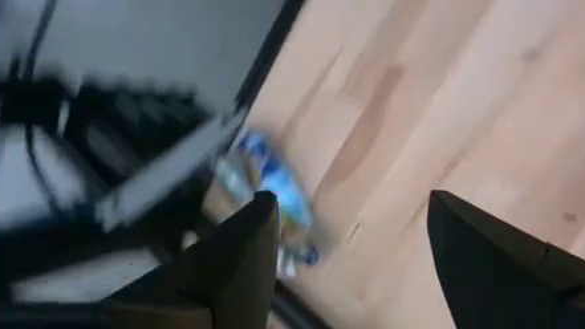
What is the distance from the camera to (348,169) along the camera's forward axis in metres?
0.36

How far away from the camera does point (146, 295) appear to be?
6.3cm

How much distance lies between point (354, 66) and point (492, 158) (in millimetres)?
129

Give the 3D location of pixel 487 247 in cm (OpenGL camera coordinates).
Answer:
(3.4, -1.5, -7.5)

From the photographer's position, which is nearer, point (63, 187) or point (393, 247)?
point (393, 247)

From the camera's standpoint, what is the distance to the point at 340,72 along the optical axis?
357mm

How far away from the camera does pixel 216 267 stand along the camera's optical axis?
0.231 ft

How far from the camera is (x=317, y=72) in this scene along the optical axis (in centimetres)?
36.8

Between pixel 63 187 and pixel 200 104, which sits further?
pixel 63 187

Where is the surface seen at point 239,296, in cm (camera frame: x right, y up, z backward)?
(-0.9, -2.2, -7.4)

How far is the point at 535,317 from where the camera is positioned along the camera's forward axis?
0.06m

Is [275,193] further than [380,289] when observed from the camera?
Yes

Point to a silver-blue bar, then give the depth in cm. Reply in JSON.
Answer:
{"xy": [283, 185], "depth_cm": 37.8}

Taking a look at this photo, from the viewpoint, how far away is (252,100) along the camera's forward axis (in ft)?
1.32

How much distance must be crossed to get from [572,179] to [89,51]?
50.6cm

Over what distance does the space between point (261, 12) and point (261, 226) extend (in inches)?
13.66

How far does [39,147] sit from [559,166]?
540mm

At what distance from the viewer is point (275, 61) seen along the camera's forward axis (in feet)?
1.27
